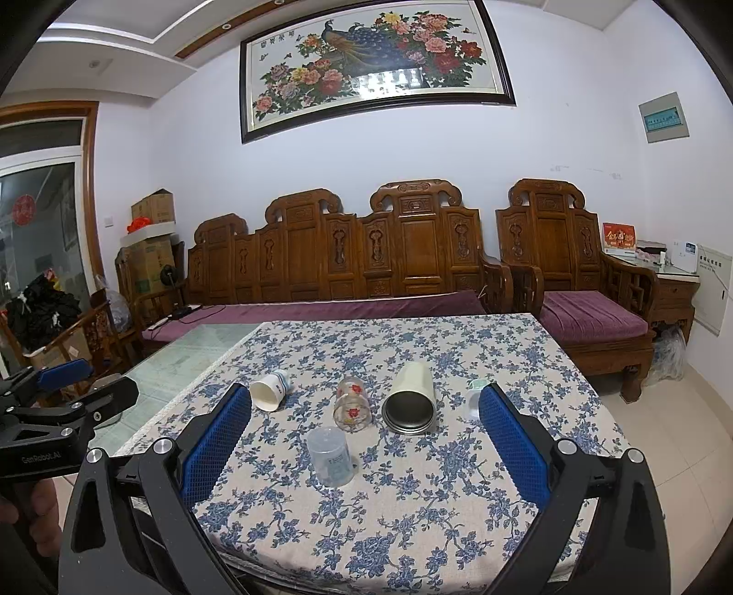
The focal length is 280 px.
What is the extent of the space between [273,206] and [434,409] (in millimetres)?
1689

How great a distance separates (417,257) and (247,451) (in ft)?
4.396

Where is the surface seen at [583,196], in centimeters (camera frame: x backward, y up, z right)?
(-122.8, 68.3, 132.5)

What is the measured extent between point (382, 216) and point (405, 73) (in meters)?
0.965

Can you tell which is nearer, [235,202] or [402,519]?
[402,519]

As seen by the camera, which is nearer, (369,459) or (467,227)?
(369,459)

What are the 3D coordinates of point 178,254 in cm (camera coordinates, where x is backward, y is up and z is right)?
(-199.2, 46.3, -158.2)

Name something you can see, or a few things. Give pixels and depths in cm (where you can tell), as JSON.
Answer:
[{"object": "cream steel tumbler", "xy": [411, 398]}, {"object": "white paper cup", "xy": [270, 389], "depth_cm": 52.7}]

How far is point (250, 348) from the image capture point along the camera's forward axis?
0.849 m

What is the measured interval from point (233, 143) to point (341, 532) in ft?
7.322

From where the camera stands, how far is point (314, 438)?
359mm

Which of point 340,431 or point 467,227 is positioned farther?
point 467,227

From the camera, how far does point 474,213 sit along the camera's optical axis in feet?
4.723

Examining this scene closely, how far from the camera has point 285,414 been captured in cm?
53.0

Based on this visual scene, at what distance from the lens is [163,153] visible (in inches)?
69.69

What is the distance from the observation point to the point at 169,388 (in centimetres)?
63.8

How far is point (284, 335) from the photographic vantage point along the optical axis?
914mm

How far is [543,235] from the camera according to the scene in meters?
1.349
